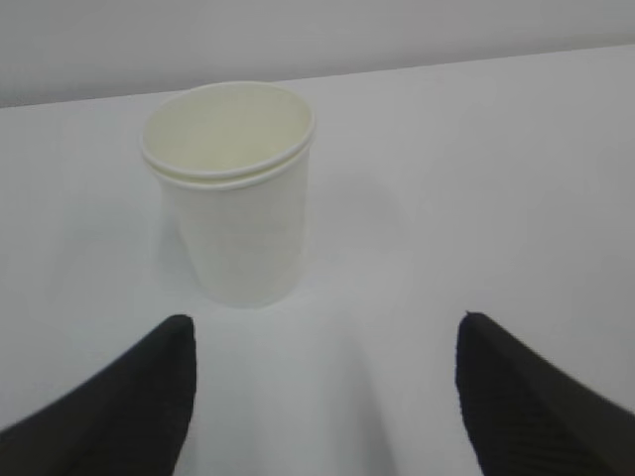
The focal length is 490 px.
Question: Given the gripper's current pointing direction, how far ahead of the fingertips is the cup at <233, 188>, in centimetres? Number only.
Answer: 7.2

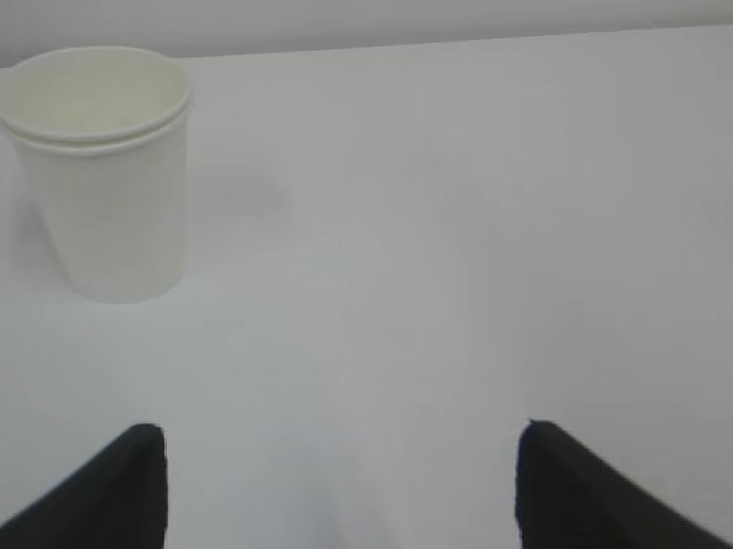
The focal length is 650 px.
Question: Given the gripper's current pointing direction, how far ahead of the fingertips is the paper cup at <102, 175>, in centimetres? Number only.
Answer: 13.3

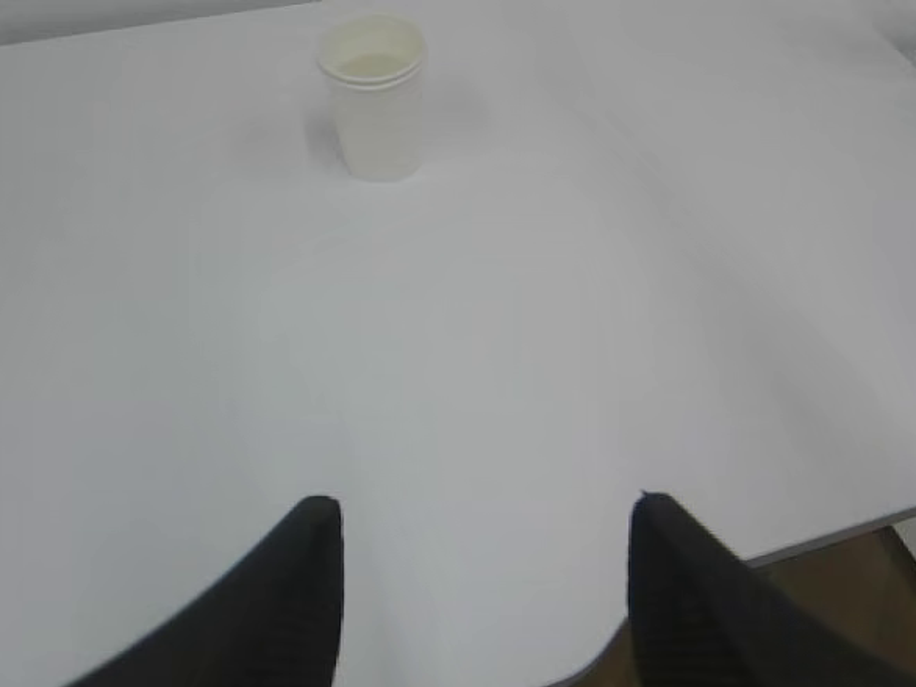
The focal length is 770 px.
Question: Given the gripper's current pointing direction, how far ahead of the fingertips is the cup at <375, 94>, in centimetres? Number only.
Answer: 39.3

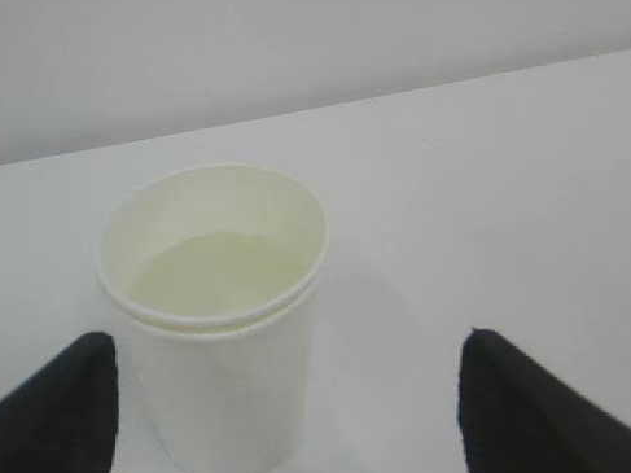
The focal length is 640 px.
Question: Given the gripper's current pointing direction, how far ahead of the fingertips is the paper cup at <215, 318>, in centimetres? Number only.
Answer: 3.7

